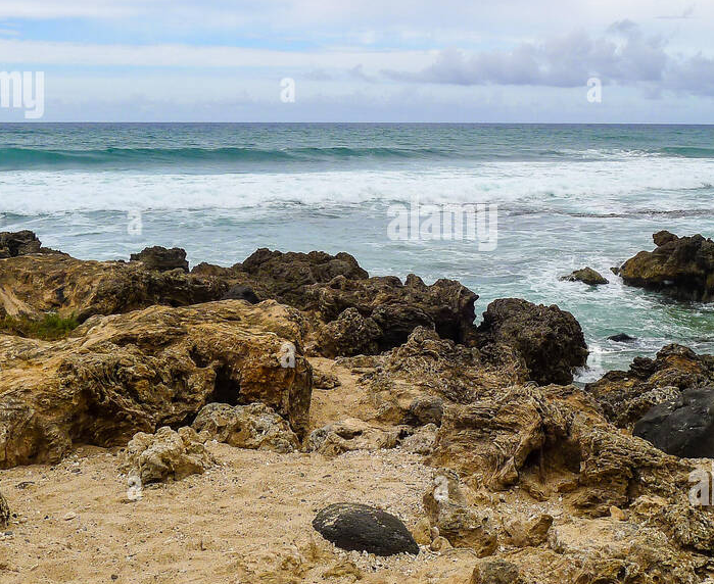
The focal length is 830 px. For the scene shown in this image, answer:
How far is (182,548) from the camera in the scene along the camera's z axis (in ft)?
16.4

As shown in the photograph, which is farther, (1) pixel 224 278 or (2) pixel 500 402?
(1) pixel 224 278

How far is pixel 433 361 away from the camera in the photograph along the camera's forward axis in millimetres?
9575

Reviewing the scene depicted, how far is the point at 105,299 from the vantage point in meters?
10.1

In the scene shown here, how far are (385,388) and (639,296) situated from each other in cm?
985

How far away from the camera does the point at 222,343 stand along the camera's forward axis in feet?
25.2

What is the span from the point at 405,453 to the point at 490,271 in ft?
41.0

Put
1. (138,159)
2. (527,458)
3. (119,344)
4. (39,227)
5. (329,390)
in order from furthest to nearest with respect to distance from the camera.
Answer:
(138,159) > (39,227) > (329,390) > (119,344) > (527,458)

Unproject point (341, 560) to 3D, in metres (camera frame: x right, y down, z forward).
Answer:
(-0.08, 1.51, 4.74)

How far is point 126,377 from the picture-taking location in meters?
7.05

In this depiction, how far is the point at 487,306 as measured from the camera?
13.8 meters

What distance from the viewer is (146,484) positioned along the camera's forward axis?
5994 mm

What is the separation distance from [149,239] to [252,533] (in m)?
19.3

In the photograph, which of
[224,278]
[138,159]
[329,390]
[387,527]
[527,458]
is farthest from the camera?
[138,159]

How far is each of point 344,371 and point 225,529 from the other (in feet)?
15.3

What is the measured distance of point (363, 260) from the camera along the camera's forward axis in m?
20.5

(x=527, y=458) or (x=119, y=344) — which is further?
(x=119, y=344)

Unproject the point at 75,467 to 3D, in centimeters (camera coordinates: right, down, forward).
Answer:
(-205, 128, 637)

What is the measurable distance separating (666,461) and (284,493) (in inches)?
108

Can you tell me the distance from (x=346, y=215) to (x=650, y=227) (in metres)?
10.3

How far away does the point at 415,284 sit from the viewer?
43.4ft

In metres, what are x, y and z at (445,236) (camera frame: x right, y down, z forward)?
(2.61, -1.63, 24.08)

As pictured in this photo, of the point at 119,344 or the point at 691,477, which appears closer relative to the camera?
the point at 691,477
